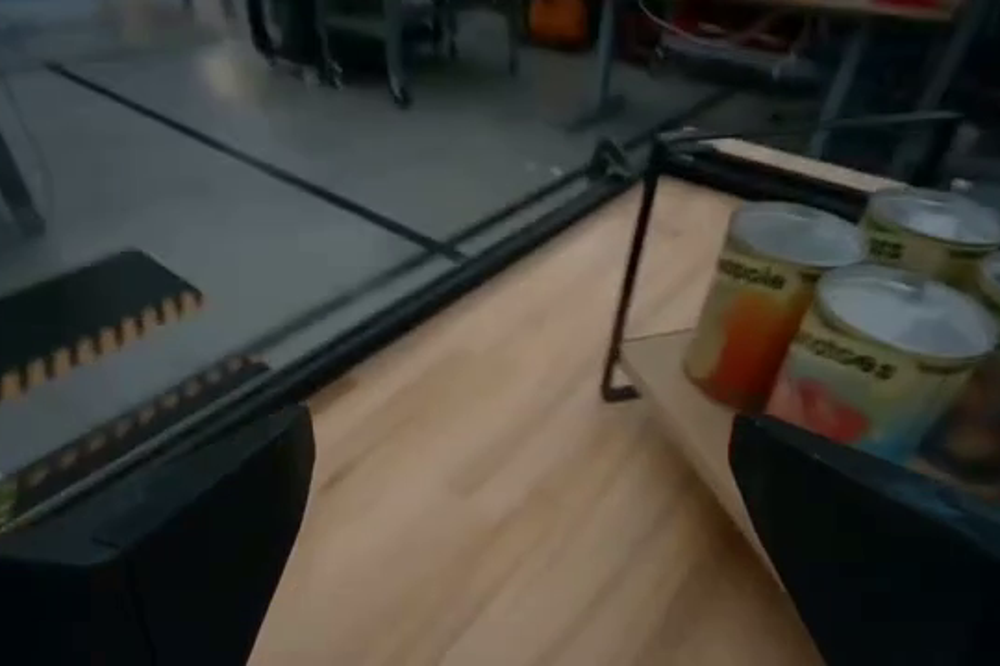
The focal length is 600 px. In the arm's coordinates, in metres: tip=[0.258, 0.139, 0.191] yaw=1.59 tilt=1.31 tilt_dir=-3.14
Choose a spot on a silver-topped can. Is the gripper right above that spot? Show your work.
Silver-topped can: at (934, 232)
Spot straight below the gripper: below the image
Error right in the image ≈ 0.228 m
Error up in the image ≈ 0.205 m
Image right, in the arm's axes = (cos(yaw), sin(yaw)) = (cos(1.59), sin(1.59)) = (-0.019, 1.000)
Image up, in the arm's axes = (-sin(yaw), cos(yaw)) = (-1.000, -0.019)
Move = error right * image right + error up * image up = 0.228 * (-0.019, 1.000) + 0.205 * (-1.000, -0.019) = (-0.209, 0.224) m
New position = tip + move = (0.258, 0.139) + (-0.209, 0.224) = (0.049, 0.363) m
Length of the move = sqrt((-0.209)^2 + 0.224^2) = 0.306 m
Lined up (within 0.02 m)? 0.306 >= 0.02, so no
